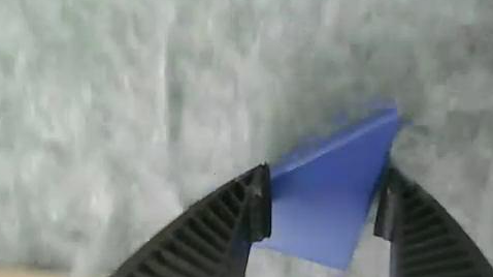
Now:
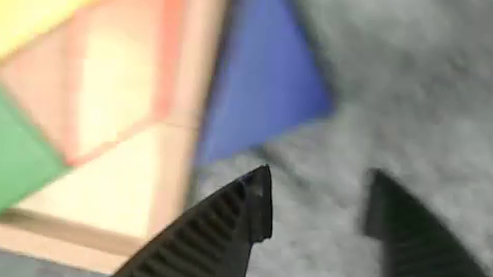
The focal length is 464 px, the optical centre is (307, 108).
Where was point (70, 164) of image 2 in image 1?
out of view
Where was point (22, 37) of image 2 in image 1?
out of view
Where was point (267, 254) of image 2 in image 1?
out of view
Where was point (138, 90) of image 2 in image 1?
out of view
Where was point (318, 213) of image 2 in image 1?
out of view
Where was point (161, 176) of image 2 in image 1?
out of view
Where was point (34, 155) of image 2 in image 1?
out of view
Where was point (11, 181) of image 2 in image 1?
out of view
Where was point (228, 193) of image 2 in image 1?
on the gripper
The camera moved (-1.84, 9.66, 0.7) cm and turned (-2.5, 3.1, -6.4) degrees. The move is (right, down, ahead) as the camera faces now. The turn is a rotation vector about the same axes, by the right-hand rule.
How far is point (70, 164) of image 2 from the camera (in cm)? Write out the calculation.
Same point in image 1: out of view, so can't triangulate
Estimated depth ≈ 14.1 cm
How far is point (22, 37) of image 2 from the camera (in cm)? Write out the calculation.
Same point in image 1: out of view, so can't triangulate
Estimated depth ≈ 12.9 cm
